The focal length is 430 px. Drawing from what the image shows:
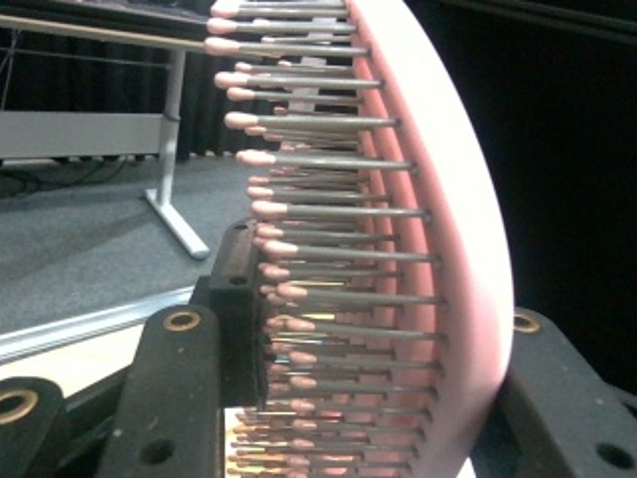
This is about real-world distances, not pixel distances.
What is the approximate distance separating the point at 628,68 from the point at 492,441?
3.542ft

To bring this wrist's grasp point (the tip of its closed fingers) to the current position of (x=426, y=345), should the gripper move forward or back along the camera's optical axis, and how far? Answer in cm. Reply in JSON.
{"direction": "back", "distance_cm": 4.4}

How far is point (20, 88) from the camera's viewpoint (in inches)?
57.01

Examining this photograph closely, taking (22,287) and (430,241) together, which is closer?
(430,241)

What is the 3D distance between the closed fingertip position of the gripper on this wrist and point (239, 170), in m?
2.311

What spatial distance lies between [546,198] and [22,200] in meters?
1.734

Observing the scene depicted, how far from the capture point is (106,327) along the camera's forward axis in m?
1.172

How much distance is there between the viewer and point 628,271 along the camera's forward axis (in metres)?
0.956

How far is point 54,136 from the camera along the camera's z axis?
1.391 m

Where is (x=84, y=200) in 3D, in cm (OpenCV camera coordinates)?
(-94.6, -15.7, 167.6)

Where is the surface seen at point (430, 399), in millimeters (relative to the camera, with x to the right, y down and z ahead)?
(18, 25, 70)

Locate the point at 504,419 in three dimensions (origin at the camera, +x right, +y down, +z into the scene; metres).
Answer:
(0.027, 0.027, 0.066)

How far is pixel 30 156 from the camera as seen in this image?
138.0 cm

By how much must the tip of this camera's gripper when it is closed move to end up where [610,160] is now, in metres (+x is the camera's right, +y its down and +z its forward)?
(0.603, -0.166, 0.832)

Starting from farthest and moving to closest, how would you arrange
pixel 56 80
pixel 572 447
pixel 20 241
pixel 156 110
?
pixel 156 110
pixel 56 80
pixel 20 241
pixel 572 447

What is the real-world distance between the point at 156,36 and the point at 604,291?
110.9cm

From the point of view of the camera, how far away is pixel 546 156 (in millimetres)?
1023

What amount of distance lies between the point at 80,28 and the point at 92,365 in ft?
2.297

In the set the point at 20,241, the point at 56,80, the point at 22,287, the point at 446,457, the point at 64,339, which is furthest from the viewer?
the point at 56,80

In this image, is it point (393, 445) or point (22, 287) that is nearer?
point (393, 445)

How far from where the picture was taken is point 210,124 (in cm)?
225.1

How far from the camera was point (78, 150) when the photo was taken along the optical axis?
1467 millimetres

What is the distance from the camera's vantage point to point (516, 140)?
106.0 centimetres

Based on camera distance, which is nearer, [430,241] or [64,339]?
[430,241]

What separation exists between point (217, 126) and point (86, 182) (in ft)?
2.511

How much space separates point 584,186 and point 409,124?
3.555ft

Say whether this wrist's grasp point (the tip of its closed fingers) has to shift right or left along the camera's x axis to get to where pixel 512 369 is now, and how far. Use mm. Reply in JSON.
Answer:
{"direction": "right", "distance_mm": 27}
